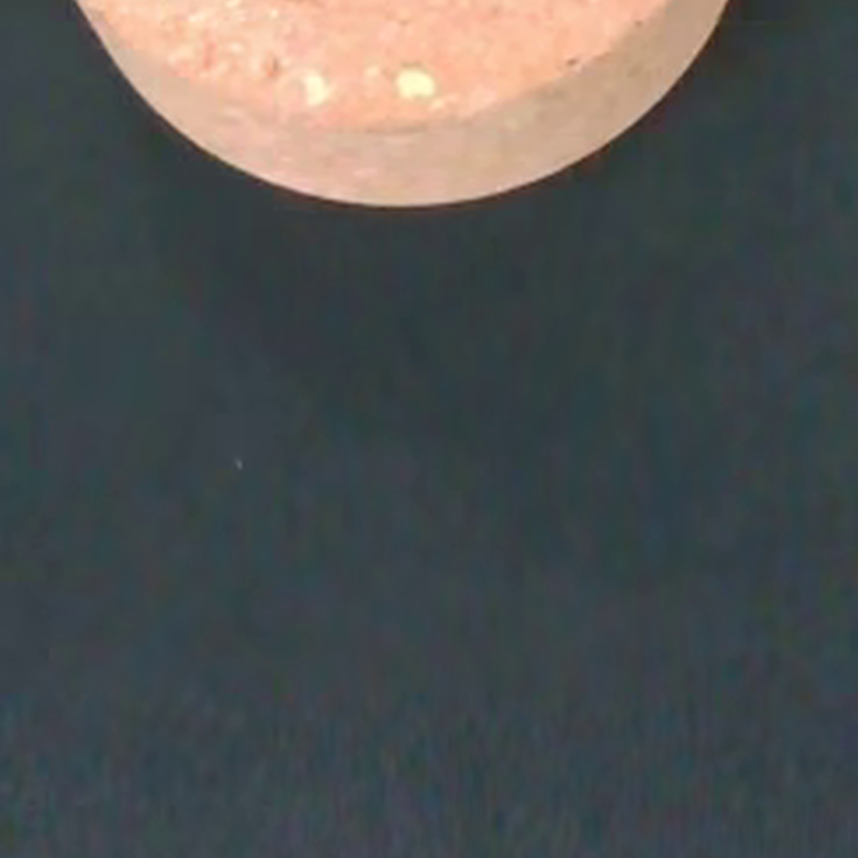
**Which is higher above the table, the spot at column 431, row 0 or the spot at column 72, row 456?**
spot at column 431, row 0

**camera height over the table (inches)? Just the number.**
8.8

